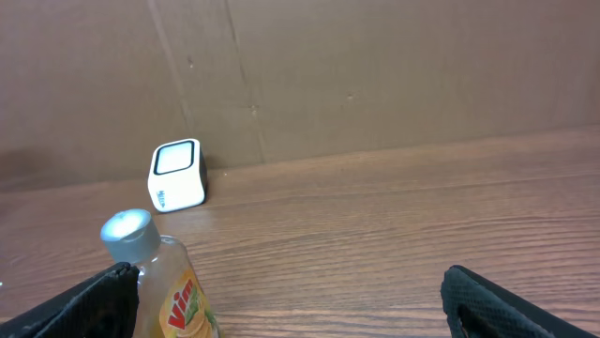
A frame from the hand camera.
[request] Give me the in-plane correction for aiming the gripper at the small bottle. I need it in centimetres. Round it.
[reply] left: 9, then down: 11
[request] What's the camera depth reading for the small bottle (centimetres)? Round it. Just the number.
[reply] 21
